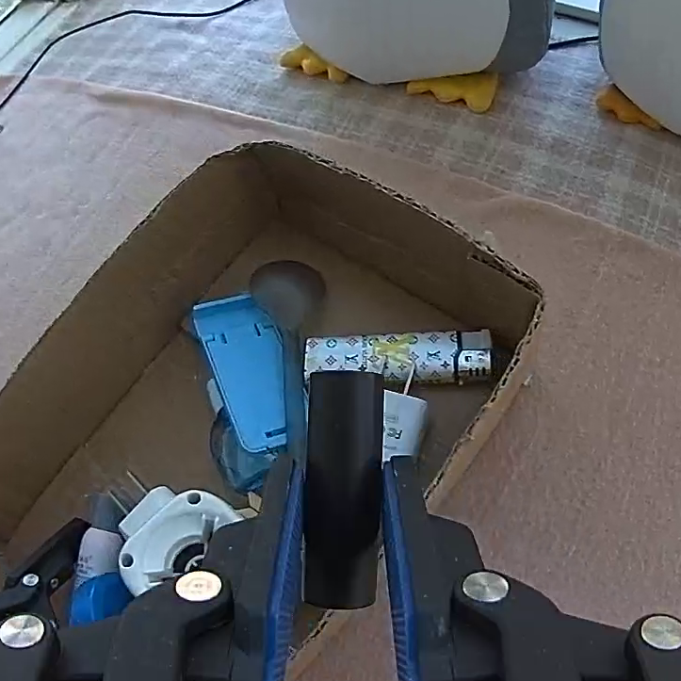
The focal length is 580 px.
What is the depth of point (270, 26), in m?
0.415
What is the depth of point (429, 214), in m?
0.219
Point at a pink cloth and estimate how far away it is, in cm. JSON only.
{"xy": [670, 406], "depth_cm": 22.7}
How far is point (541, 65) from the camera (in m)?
0.338
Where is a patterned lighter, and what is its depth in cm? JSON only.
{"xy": [396, 356], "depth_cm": 24.6}
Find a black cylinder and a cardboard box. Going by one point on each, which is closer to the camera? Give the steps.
Black cylinder: pixel (342, 497), depth: about 12.1 cm
Cardboard box: pixel (113, 332), depth: about 26.4 cm
Depths: 12.1 < 26.4
Closer: black cylinder
